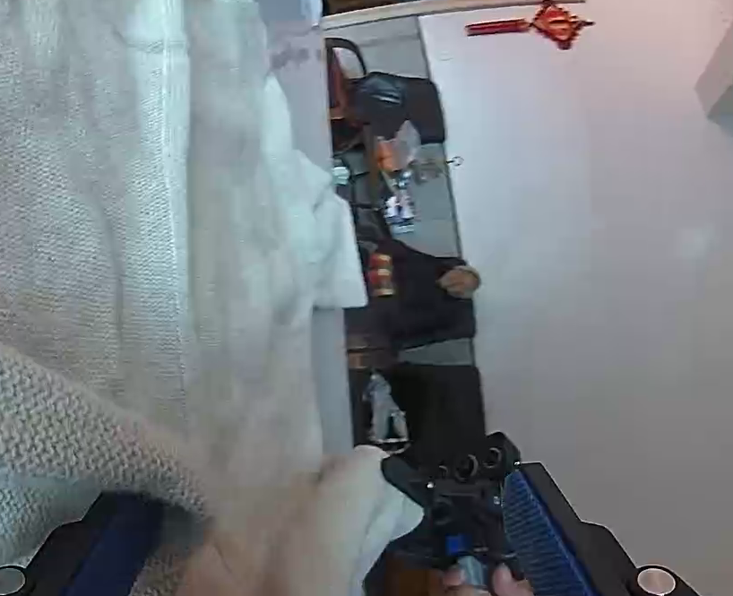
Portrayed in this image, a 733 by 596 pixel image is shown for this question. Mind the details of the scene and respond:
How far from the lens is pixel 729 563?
2422mm

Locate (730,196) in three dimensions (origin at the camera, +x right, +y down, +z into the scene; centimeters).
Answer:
(229.5, -65.1, 287.4)

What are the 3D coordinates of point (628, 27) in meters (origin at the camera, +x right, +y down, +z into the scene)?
(1.910, -1.954, 3.309)

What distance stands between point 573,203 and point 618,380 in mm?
1079

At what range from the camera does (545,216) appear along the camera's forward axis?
317.4cm

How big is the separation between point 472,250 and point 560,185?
2.286 ft

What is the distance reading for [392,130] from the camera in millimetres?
3297

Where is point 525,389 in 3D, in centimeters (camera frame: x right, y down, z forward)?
(89.8, 50.7, 298.2)

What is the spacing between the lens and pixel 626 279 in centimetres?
295.9

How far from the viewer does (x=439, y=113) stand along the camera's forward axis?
350.3 cm

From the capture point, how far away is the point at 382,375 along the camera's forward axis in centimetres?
303.9

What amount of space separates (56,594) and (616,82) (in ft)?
12.912

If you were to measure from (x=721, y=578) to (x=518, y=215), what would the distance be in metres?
2.541

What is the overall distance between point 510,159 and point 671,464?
81.57 inches

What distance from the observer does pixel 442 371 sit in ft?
10.092

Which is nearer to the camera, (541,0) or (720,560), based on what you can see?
(720,560)

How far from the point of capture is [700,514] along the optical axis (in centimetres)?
255.1

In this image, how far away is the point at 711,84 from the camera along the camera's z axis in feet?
9.563

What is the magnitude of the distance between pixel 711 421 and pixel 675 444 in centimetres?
26.1

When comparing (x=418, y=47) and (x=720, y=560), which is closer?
(x=720, y=560)
